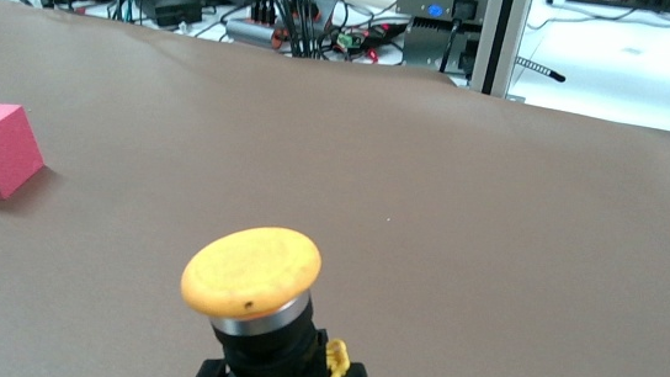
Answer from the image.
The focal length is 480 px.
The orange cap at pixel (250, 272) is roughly 3.8 cm across.
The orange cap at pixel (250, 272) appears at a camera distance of 12.6 cm.
